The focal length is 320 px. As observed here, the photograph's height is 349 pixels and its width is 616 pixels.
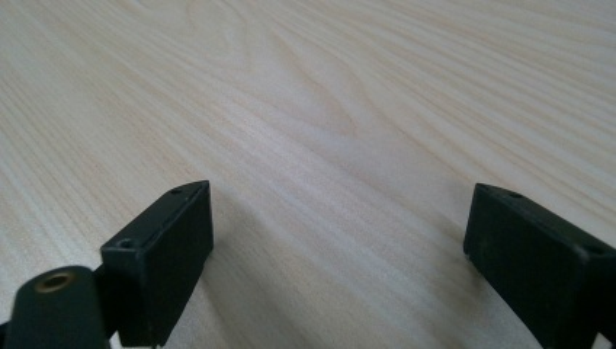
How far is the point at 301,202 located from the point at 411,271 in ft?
0.137

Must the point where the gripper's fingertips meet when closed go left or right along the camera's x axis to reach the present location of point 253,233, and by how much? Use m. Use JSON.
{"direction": "left", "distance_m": 0.027}

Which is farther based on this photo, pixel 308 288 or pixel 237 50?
pixel 237 50

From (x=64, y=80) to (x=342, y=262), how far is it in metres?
0.141

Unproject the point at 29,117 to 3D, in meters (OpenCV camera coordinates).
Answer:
(-0.113, -0.024, 0.127)

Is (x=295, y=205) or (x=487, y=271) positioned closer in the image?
(x=487, y=271)

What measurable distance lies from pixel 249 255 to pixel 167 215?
3.7cm

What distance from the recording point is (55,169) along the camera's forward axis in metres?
0.116

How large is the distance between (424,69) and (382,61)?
0.061ft

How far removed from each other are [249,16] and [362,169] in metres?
0.099

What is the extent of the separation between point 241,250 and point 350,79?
0.084 metres

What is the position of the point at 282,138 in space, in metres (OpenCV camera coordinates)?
(-0.009, -0.014, 0.121)

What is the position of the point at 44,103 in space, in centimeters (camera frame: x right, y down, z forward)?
(-11.0, -3.0, 13.1)

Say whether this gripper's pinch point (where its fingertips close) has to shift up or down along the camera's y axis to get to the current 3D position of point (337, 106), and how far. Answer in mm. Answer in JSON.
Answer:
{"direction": "up", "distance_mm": 36}

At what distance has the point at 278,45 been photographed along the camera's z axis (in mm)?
146

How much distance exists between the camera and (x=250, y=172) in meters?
0.115

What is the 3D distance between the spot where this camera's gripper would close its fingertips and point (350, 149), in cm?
2.1

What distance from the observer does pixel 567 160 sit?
0.117 metres

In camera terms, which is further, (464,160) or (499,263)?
(464,160)

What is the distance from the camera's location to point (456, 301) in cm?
9.4

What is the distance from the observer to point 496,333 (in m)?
0.090

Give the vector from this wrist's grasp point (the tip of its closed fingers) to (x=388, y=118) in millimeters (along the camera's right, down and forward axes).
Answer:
(24, -31, 14)

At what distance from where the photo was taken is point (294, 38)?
14.8cm

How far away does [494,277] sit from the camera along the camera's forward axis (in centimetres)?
7.7

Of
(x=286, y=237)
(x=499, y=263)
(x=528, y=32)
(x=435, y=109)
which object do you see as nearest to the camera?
(x=499, y=263)

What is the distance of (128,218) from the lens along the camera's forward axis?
10.6cm

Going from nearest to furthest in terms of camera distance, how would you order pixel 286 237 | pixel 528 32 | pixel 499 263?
pixel 499 263 → pixel 286 237 → pixel 528 32
